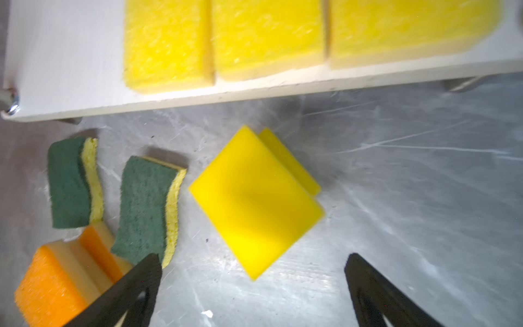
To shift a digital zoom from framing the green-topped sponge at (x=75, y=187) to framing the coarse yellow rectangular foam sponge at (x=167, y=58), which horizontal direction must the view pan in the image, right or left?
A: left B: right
B

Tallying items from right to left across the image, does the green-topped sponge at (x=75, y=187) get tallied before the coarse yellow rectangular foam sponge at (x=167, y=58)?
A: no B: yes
A

